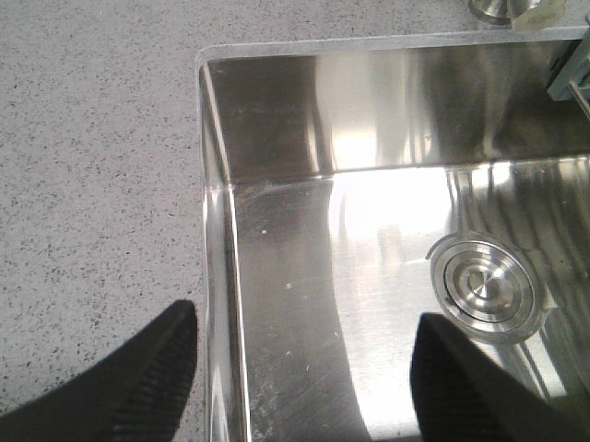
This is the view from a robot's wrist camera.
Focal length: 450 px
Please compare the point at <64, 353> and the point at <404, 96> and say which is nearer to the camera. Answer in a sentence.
Pretty sure it's the point at <64, 353>.
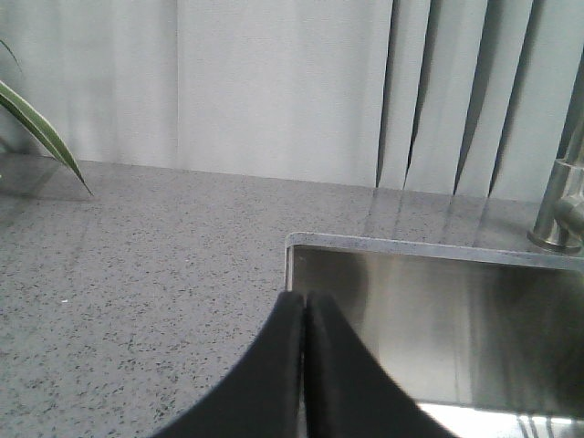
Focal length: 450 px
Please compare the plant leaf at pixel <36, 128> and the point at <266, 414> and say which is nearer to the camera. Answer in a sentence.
Pretty sure it's the point at <266, 414>.
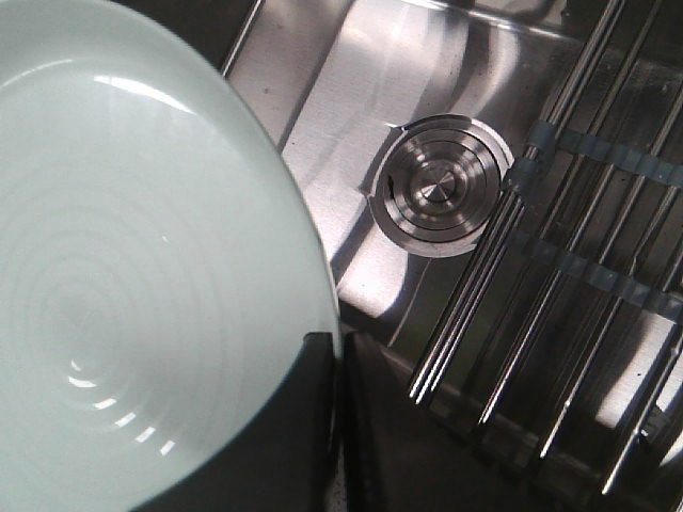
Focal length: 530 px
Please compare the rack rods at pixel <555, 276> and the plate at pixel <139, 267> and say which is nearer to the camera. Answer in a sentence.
Pretty sure it's the plate.
